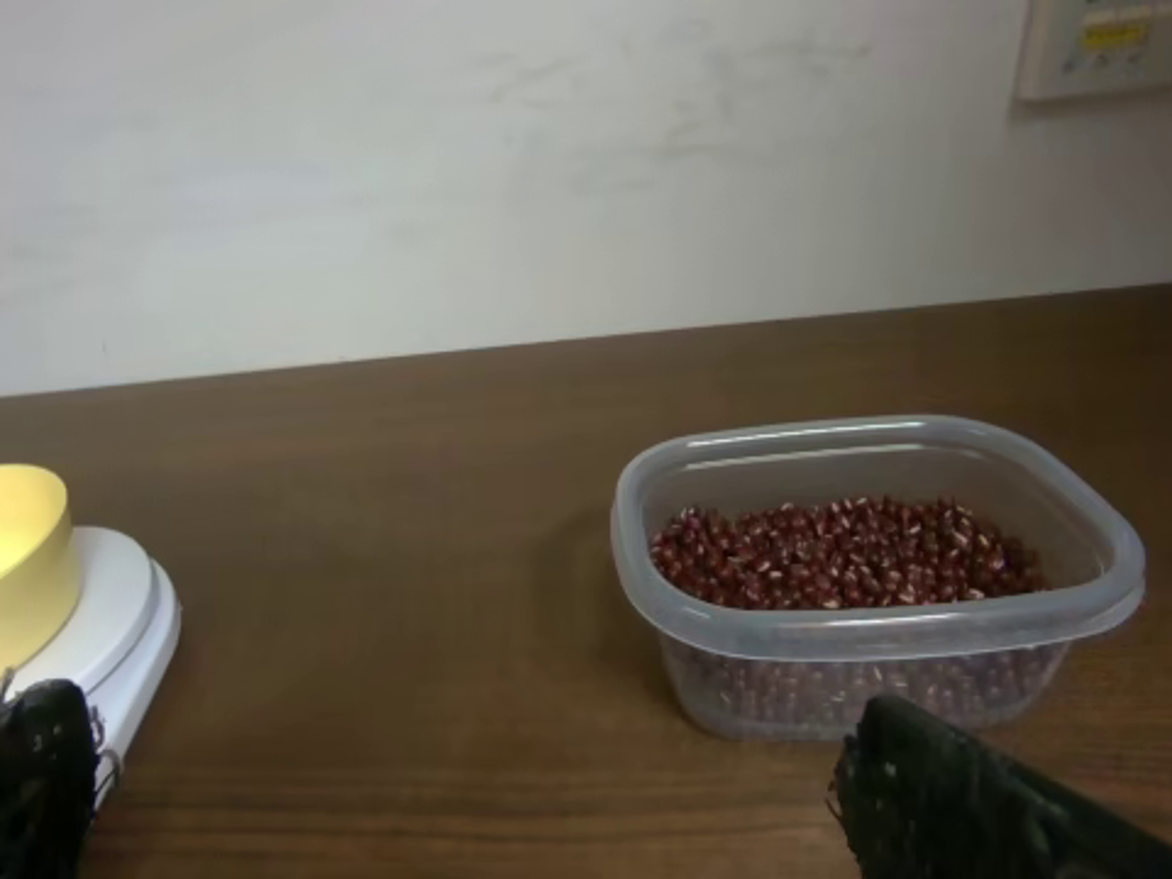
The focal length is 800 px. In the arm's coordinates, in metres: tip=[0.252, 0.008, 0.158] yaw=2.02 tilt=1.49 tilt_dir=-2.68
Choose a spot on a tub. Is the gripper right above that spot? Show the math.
Tub: pixel (877, 443)
Going straight down, the gripper lands: below the picture
Gap right in the picture ≈ 0.148 m
Gap up in the picture ≈ 0.215 m
Picture right, in the arm's axes = (cos(yaw), sin(yaw)) = (cos(2.02), sin(2.02)) = (-0.434, 0.901)
Picture up, in the arm's axes = (-sin(yaw), cos(yaw)) = (-0.901, -0.434)
Move = gap right × picture right + gap up × picture up = 0.148 × (-0.434, 0.901) + 0.215 × (-0.901, -0.434) = (-0.258, 0.040) m
Goal = tip + move = (0.252, 0.008) + (-0.258, 0.040) = (-0.006, 0.048) m
Length of the move = √((-0.258)² + 0.040²) = 0.261 m
Lined up (within 0.02 m)? 0.261 ≥ 0.02, so no
